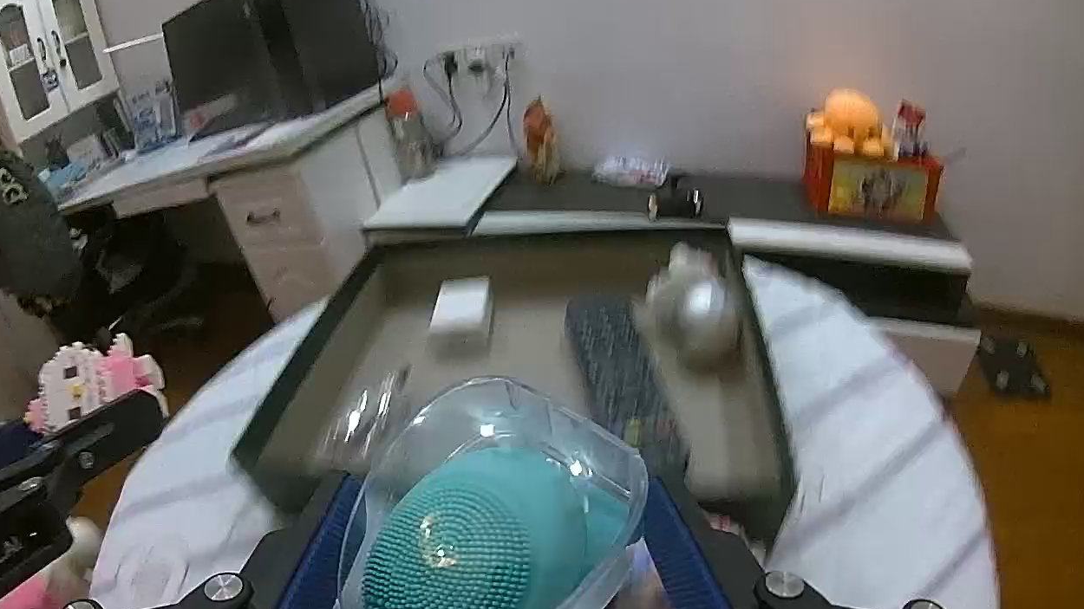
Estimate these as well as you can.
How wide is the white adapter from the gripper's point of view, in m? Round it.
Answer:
Roughly 0.04 meters.
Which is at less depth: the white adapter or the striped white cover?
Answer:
The striped white cover, it seems.
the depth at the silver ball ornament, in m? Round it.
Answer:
That's 0.31 meters.
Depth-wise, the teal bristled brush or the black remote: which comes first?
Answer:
The teal bristled brush.
